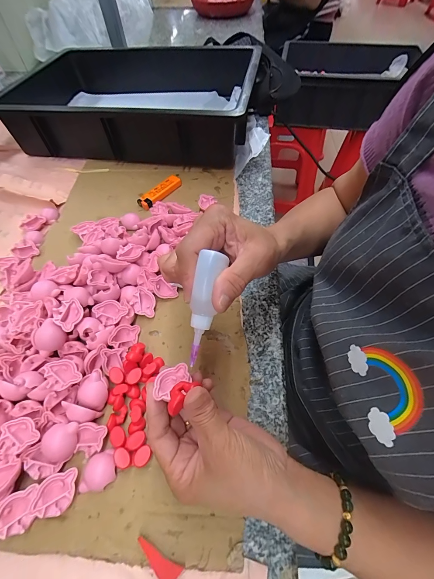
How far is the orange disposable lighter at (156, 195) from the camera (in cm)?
43.9
